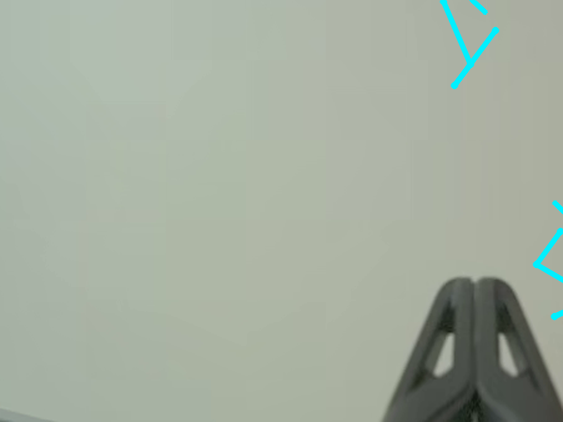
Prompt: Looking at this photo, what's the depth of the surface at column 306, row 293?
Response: ~85 cm

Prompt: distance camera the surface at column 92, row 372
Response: ~100 cm

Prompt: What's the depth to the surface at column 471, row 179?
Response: ~72 cm

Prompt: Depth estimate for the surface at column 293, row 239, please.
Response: ~82 cm

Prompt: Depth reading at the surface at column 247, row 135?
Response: ~78 cm

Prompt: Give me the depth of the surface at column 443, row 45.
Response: ~67 cm

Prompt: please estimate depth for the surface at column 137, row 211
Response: ~86 cm

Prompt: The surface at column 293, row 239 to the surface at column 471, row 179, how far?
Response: ~24 cm

